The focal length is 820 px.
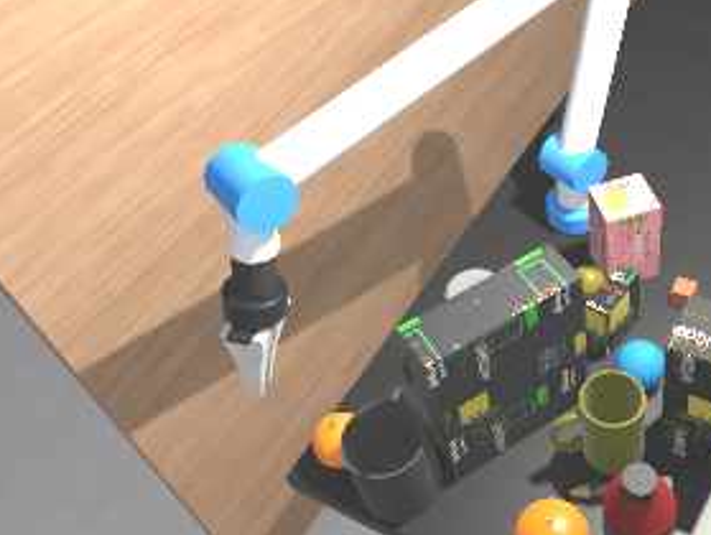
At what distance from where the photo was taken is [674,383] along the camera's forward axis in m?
0.763

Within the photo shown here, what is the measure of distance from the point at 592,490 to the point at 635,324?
233mm

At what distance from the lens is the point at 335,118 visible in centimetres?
78.1

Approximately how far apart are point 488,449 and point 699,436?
0.225m

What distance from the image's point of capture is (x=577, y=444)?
2.831 feet

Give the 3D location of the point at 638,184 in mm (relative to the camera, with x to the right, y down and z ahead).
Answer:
(344, -100, 957)

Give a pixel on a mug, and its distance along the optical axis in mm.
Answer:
[607, 406], 875 mm

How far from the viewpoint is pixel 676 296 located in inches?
38.00

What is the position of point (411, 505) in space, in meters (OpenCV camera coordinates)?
(0.060, 0.247, 0.870)

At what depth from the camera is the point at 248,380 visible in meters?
0.920

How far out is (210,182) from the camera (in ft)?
2.582

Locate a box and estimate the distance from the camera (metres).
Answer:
(707,380), 0.729 metres

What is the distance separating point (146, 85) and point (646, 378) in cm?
68.7

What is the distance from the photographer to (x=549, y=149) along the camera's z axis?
1.039 m

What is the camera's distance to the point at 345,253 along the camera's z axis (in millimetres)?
1503
